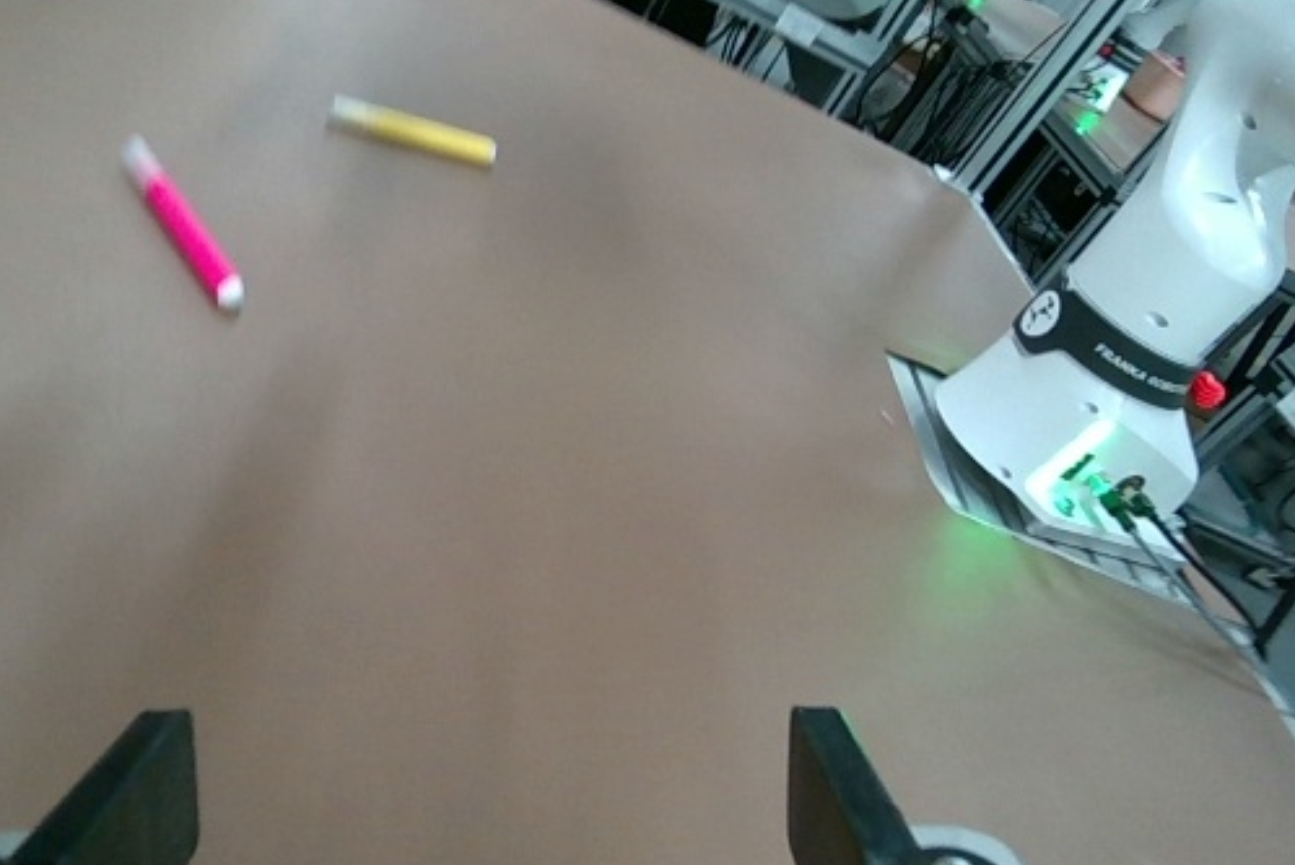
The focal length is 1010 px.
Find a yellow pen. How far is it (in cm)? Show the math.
Position in the image: (398, 128)
Edge pixels: (334, 109), (493, 155)
Size in pixels = √((493 − 334)² + (155 − 109)²) = 166 px
Actual size ≈ 12.8 cm
Depth = focal length × actual size / size in pixels = 1010 × 12.8 / 166 = 77.9 cm
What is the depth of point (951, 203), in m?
1.322
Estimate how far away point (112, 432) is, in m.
0.439
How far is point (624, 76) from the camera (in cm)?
112.7
